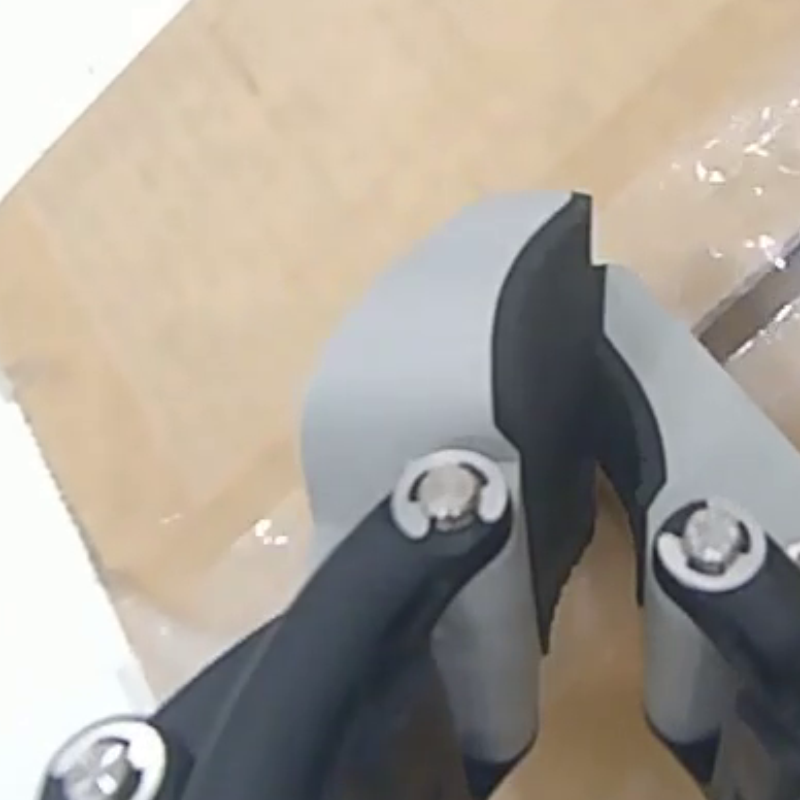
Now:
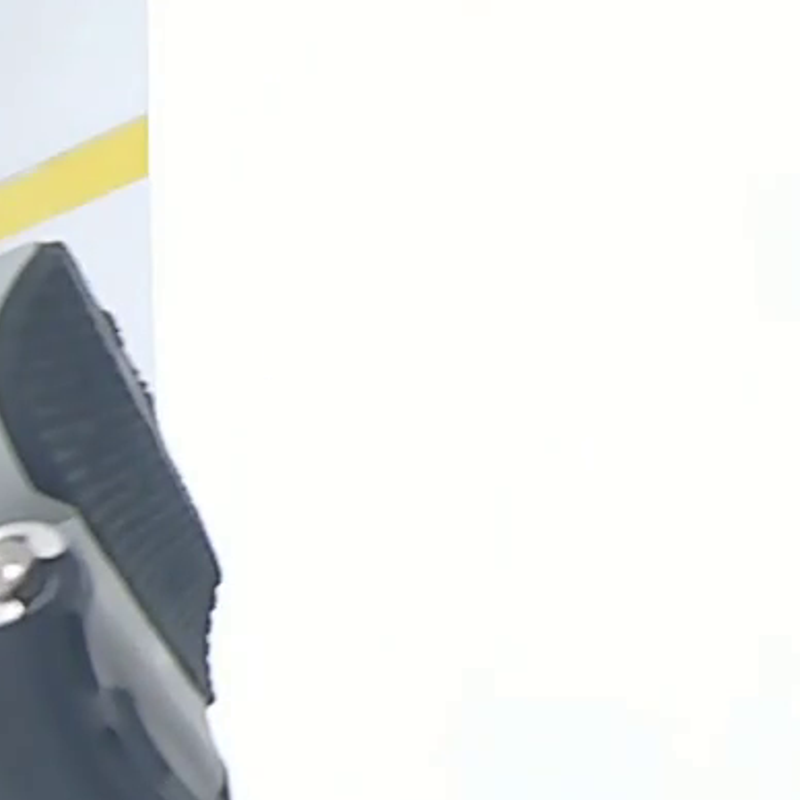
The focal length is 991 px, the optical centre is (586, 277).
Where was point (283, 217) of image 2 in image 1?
out of view
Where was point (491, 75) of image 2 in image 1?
out of view
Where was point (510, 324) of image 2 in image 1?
out of view
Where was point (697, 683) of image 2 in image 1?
out of view
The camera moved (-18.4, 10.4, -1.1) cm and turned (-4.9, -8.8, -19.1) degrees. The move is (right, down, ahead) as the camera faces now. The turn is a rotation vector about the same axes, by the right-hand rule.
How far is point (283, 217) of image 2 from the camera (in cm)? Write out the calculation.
Match in image 1: out of view, so can't triangulate
Estimated depth: about 46.4 cm
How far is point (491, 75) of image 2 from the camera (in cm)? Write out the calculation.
Match in image 1: out of view, so can't triangulate
Estimated depth: about 43.9 cm
